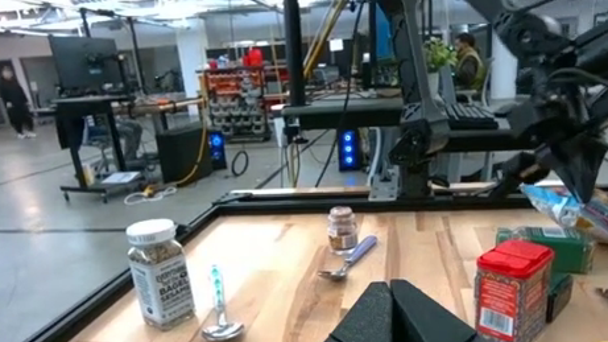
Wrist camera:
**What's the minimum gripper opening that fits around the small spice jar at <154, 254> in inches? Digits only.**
2.2

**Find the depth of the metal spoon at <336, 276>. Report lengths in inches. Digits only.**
20.5

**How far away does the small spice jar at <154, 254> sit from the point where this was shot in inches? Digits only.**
16.7

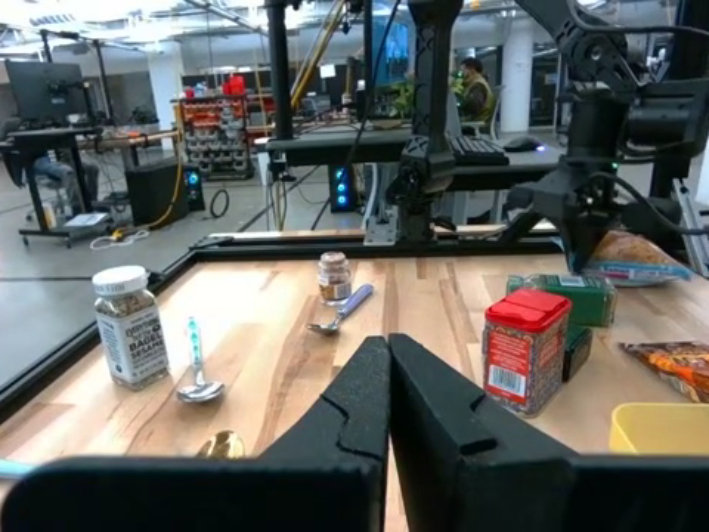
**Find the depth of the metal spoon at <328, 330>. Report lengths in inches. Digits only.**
20.5

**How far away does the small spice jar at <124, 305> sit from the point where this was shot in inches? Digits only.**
16.7

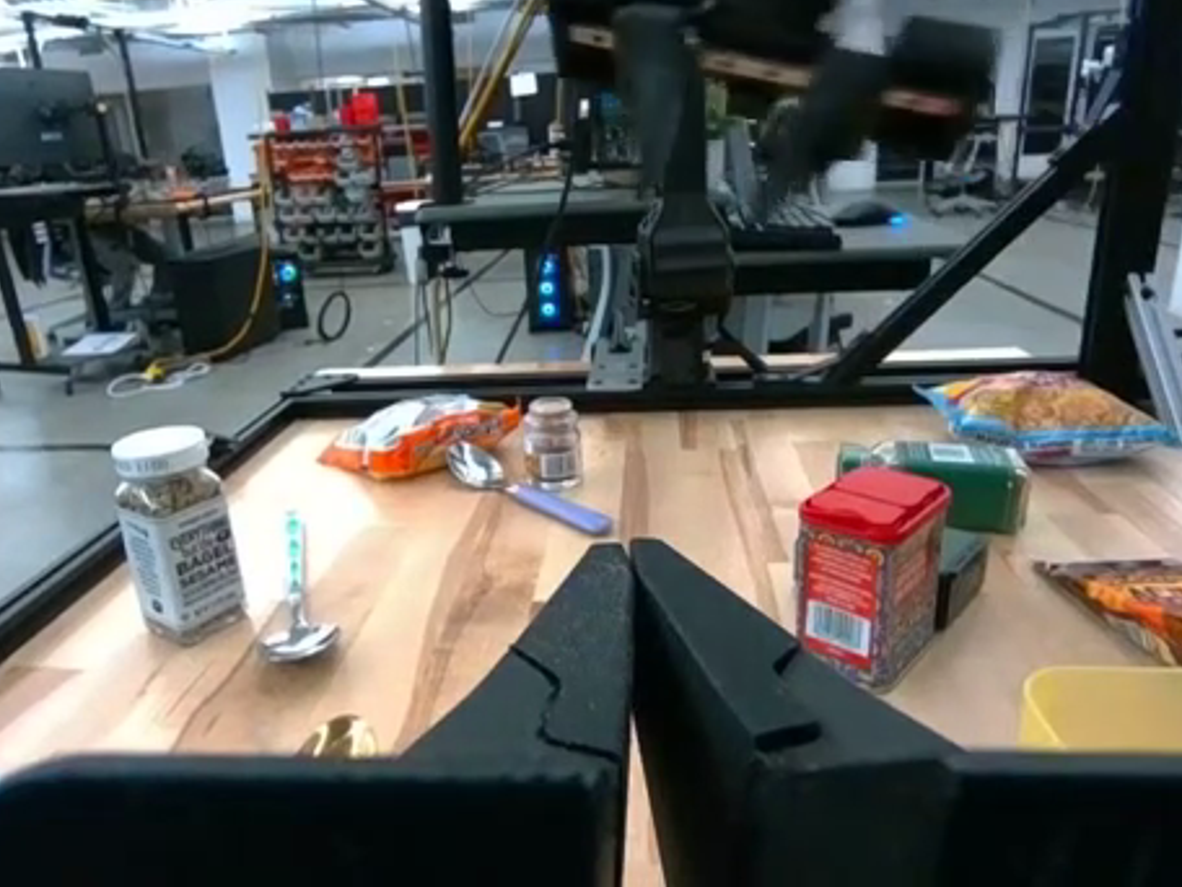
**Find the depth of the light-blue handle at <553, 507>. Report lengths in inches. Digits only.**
22.3

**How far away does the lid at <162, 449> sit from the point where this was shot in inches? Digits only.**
16.6

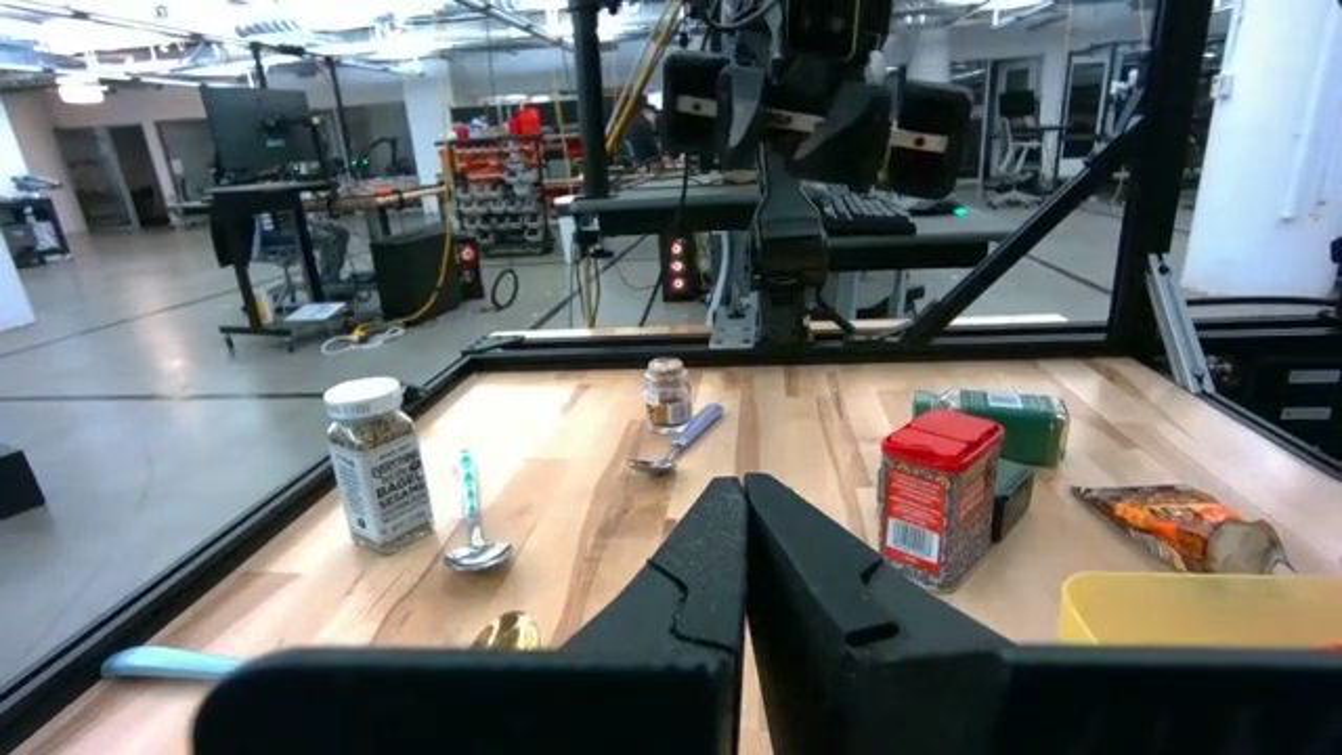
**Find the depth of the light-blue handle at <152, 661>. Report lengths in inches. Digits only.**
13.5

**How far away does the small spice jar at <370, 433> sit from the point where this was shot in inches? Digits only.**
16.7

